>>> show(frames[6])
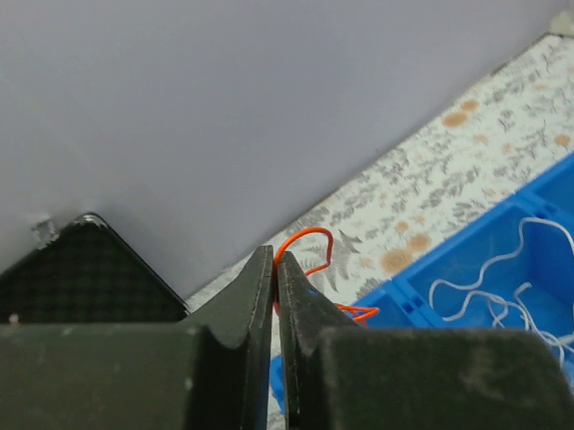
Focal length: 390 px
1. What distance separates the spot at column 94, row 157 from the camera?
~0.468 m
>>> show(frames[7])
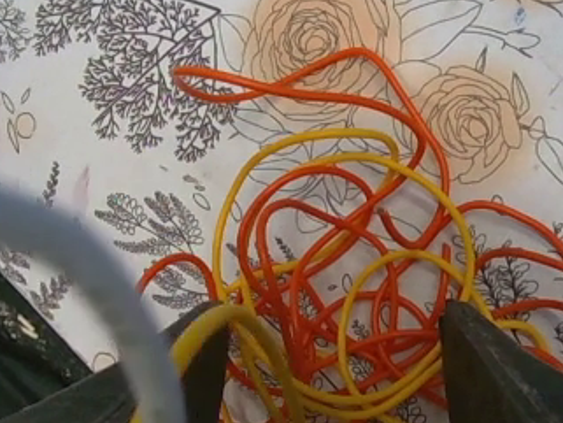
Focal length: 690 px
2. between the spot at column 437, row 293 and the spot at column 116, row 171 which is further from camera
The spot at column 116, row 171
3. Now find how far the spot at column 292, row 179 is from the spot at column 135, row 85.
~0.053 m
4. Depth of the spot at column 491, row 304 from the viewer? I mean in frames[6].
~0.424 m
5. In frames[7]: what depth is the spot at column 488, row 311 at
~0.152 m
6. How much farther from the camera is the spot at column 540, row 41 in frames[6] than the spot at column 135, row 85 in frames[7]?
0.512 m
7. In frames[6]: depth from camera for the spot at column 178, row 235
~0.576 m
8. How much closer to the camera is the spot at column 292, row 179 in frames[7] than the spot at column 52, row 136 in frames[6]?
0.263 m
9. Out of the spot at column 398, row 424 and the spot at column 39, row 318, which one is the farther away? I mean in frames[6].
The spot at column 39, row 318
